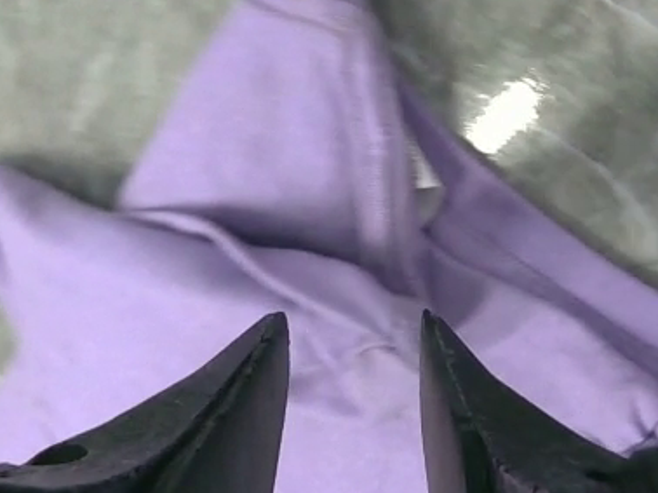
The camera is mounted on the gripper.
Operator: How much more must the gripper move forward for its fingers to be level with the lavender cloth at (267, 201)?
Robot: 52 mm ahead.
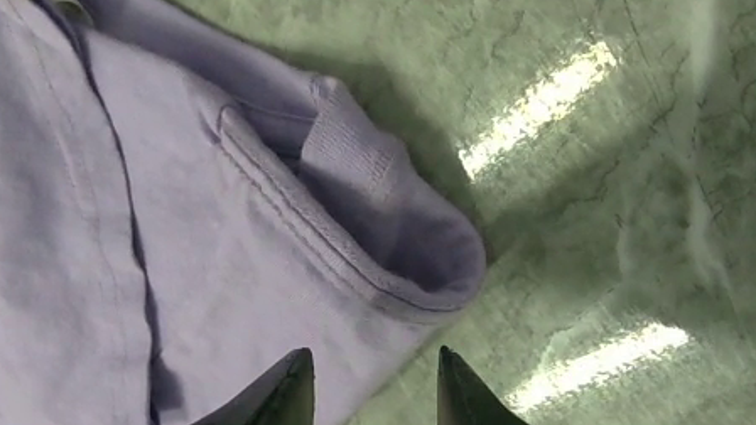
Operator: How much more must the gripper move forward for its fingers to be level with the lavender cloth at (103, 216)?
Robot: 88 mm ahead.
